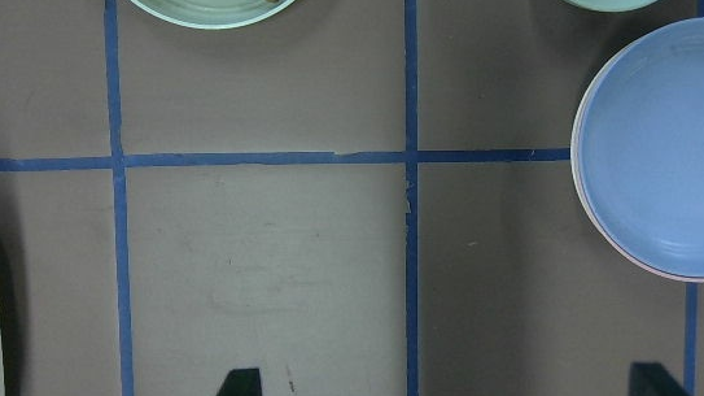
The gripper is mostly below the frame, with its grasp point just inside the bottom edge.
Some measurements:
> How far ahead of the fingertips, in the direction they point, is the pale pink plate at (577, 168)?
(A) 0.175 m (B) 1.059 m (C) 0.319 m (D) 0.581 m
(C)
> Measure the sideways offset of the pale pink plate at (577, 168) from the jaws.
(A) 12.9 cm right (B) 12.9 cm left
(A)
